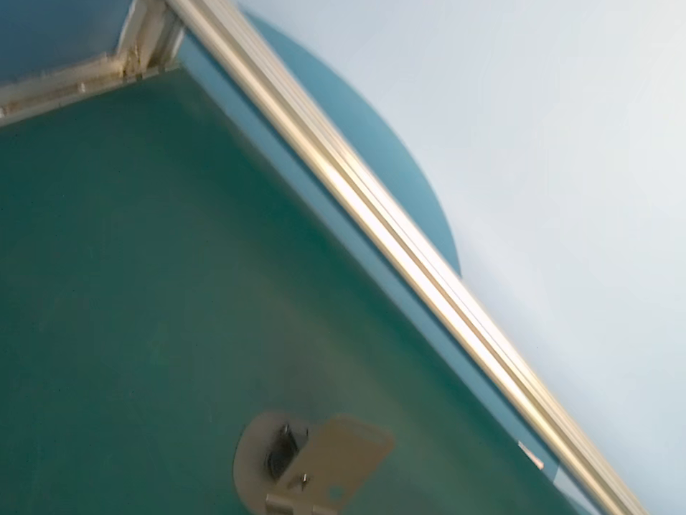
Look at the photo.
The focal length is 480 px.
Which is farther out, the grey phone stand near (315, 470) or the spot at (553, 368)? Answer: That's the spot at (553, 368).
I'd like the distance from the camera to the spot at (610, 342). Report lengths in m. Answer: Approximately 0.455 m.
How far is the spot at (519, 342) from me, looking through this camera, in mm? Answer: Roughly 503 mm from the viewpoint.
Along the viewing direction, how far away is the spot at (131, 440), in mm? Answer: Around 319 mm.
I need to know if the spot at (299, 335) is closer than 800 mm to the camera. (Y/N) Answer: Y.
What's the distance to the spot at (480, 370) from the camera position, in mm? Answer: Around 528 mm.
